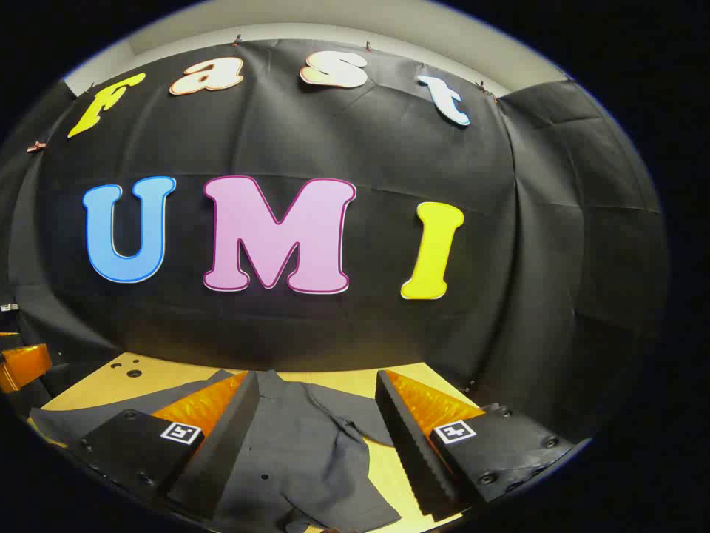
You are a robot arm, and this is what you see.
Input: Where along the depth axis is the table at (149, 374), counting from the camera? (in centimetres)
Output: Maybe 43.2cm.
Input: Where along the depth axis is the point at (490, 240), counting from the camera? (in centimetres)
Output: Maybe 75.7cm.
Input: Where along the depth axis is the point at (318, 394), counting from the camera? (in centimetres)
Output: Maybe 52.9cm.
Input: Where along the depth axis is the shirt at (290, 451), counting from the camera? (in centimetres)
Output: Maybe 30.9cm.
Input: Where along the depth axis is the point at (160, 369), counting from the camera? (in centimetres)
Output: Maybe 47.5cm.
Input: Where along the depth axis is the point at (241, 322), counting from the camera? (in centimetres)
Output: Maybe 55.3cm.
